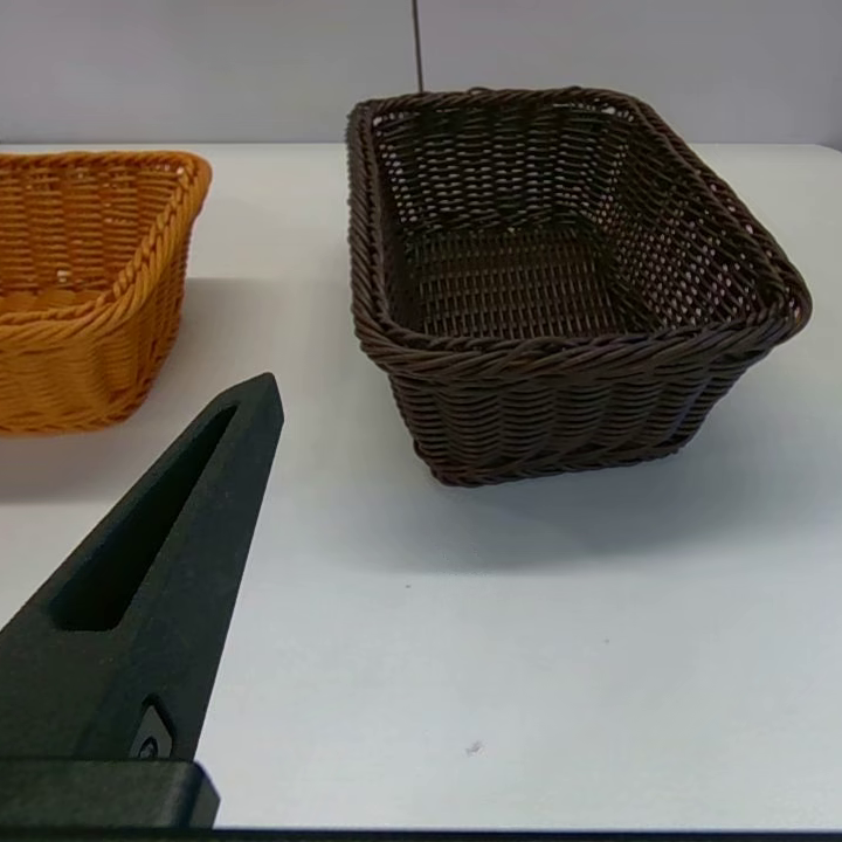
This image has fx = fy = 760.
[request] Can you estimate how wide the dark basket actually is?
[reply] around 0.191 meters
